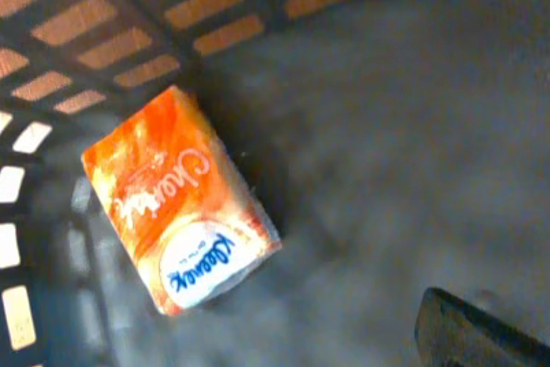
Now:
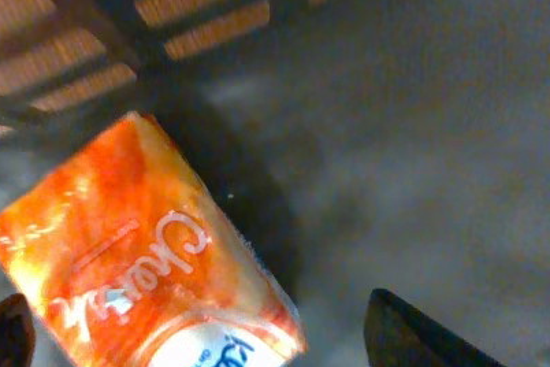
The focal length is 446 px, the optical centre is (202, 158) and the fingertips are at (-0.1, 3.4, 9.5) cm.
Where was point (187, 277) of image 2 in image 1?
[195, 189]
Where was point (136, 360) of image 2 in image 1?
[159, 243]
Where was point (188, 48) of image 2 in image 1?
[209, 47]
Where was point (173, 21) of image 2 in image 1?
[190, 28]
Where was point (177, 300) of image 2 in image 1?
[187, 204]
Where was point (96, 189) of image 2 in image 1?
[145, 132]
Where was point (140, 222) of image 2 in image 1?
[169, 153]
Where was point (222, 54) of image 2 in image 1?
[236, 52]
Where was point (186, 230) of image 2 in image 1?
[197, 159]
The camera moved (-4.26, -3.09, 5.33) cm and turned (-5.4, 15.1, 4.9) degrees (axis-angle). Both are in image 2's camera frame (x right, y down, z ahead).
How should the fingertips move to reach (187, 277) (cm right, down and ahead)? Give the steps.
Match in image 1: (195, 189)
Lens distortion: small
With the camera's turn undone = (195, 189) rotated by (5.4, -15.1, -4.9) degrees = (75, 153)
Disparity in y = 153 - 277 = -124 px
Pixels from centre = 153 - 158 = -5 px
Depth = (focal length × move down - pixels from centre × move ahead) / disparity = (446 × (-3.09) - (-5) × 5.33) / (-124) = (-1378.14 - (-26.65)) / (-124) = -1351.49 / (-124) = 10.9 cm
Right of the camera = (x - centre x) × depth / focal length = (187 - 202) × 10.9 / 446 = -0.4 cm
Down from the camera = (y - centre y) × depth / focal length = (277 - 158) × 10.9 / 446 = 2.9 cm
From the fingertips = (right, down, depth) - fingertips = (-0.4, 2.9, 10.9) - (-0.1, 3.4, 9.5) = (-0.3, -0.5, 1.4) cm
Between the fingers? maybe
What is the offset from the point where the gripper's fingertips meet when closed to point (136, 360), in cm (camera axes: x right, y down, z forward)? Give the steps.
Match in image 1: (159, 243)
Lens distortion: small
With the camera's turn undone = (159, 243) rotated by (5.4, -15.1, -4.9) degrees = (42, 212)
Disparity in y = 212 - 360 = -148 px
Pixels from centre = 212 - 158 = 54 px
Depth = (focal length × move down - pixels from centre × move ahead) / disparity = (446 × (-3.09) - 54 × 5.33) / (-148) = (-1378.14 - 287.82) / (-148) = -1665.96 / (-148) = 11.3 cm
Right of the camera = (x - centre x) × depth / focal length = (136 - 202) × 11.3 / 446 = -1.7 cm
Down from the camera = (y - centre y) × depth / focal length = (360 - 158) × 11.3 / 446 = 5.1 cm
From the fingertips = (right, down, depth) - fingertips = (-1.7, 5.1, 11.3) - (-0.1, 3.4, 9.5) = (-1.6, 1.7, 1.8) cm
Between the fingers? no
